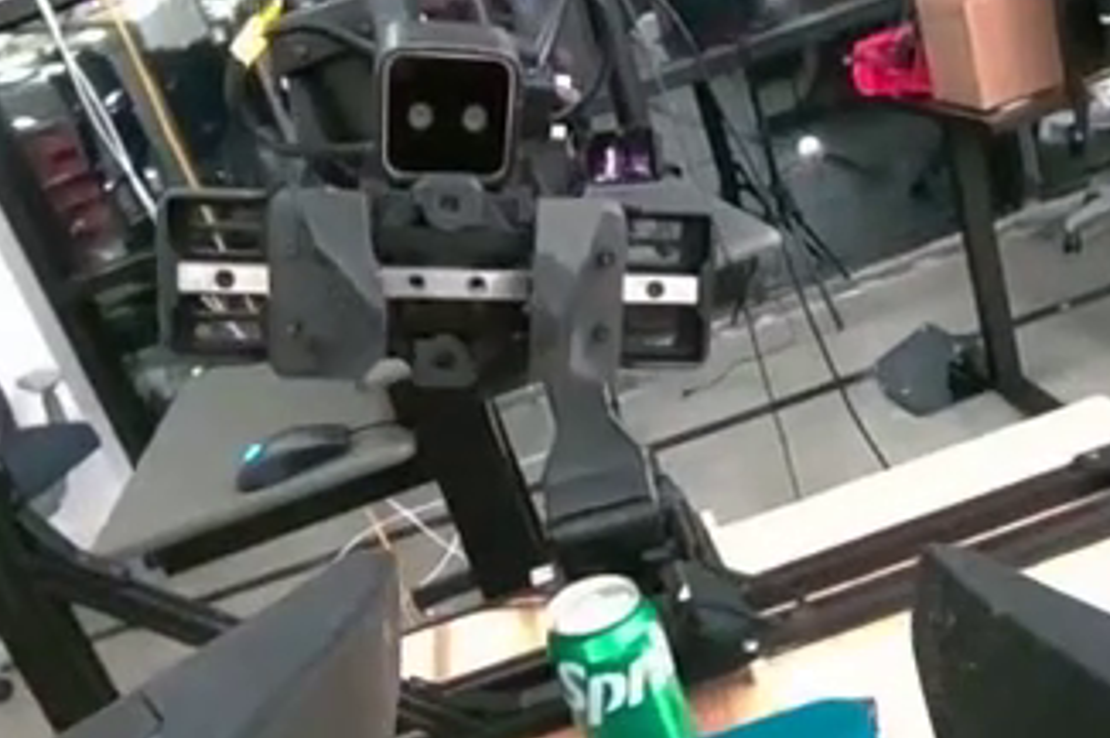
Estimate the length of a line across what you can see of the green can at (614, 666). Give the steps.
Real span ~ 6.3 cm
Opposite edges: (560, 685), (667, 649)
Span in the image = sqrt((667 - 560)**2 + (685 - 649)**2) = 113 px
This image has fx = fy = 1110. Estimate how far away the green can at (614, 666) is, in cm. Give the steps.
Distance = focal length * real span / span in the image = 1110 * 6.3 / 113 = 61.9 cm
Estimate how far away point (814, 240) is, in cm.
378.4
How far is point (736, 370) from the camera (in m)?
3.53
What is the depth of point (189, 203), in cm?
35.5
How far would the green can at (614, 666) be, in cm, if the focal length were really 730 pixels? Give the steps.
Distance = focal length * real span / span in the image = 730 * 6.3 / 113 = 40.7 cm
